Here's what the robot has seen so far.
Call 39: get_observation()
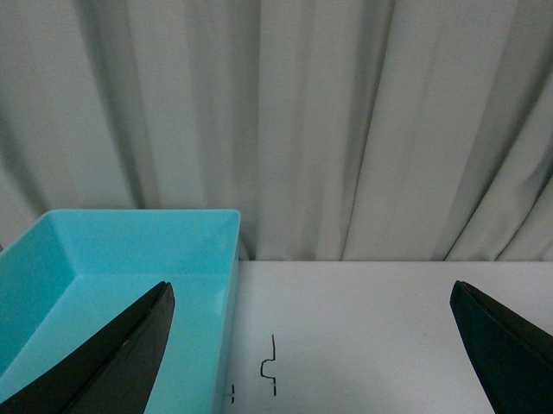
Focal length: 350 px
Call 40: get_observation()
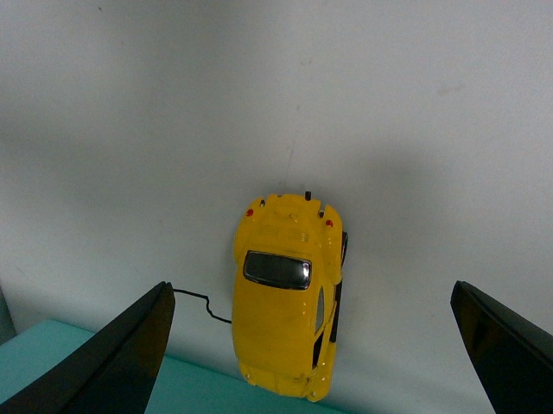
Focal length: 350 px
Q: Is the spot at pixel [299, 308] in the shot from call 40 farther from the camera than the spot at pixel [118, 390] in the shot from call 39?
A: yes
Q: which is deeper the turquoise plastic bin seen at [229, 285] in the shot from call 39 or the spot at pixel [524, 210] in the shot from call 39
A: the spot at pixel [524, 210] in the shot from call 39
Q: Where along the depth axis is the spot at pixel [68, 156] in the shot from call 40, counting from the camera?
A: 18.9 centimeters
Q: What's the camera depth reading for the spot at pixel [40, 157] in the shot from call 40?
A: 19.5 centimeters
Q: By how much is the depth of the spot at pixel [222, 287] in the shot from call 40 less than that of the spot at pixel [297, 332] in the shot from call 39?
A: 21.2 centimeters
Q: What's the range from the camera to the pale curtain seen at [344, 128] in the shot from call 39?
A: 38.3 centimeters
